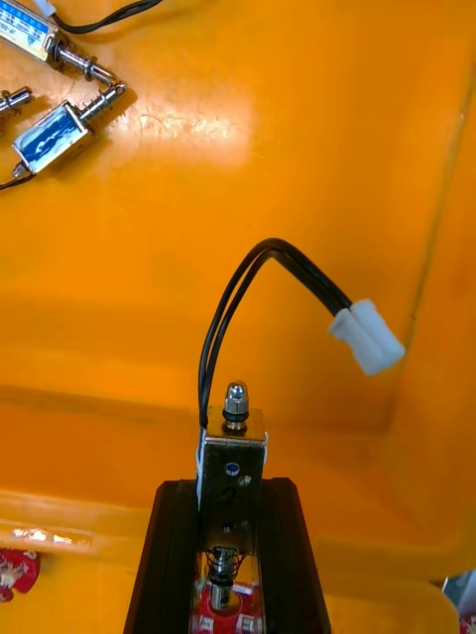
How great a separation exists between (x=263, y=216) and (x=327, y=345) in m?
0.070

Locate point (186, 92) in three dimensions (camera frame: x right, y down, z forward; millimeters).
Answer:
(-18, -91, 164)

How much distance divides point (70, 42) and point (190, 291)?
0.116 metres

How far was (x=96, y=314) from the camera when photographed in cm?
19.5

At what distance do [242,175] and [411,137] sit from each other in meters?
0.073

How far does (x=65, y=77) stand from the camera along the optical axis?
0.165m

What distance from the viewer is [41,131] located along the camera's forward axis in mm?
160

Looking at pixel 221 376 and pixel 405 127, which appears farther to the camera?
pixel 221 376

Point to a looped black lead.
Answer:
(239, 297)

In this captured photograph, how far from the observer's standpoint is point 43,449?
0.561ft

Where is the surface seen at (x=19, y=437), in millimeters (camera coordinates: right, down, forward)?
(-96, 60, 177)

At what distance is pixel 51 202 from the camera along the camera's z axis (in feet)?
0.594

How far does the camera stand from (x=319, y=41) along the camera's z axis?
15.6 centimetres

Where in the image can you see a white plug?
[366, 337]

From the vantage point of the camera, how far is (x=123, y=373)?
0.203 m

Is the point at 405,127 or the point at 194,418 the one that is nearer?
the point at 405,127

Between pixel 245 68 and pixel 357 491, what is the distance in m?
0.185

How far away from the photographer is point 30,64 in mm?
164
